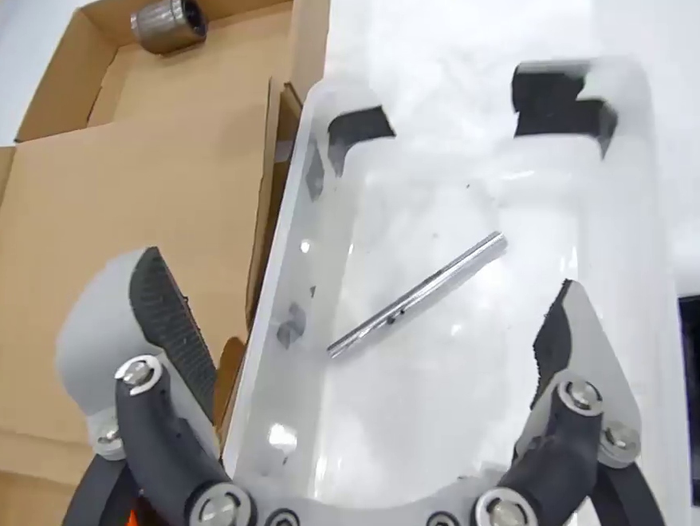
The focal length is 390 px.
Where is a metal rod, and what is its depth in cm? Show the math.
Pixel: (420, 296)
Edges: (332, 358), (504, 238)
Apparent size = sqrt((504 - 332)^2 + (358 - 238)^2) = 210 px
Real size ≈ 15.5 cm
Depth = focal length * real size / apparent size = 390 * 15.5 / 210 = 28.8 cm
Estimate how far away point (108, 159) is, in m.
0.338
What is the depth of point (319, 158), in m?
0.263
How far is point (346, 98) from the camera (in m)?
0.255
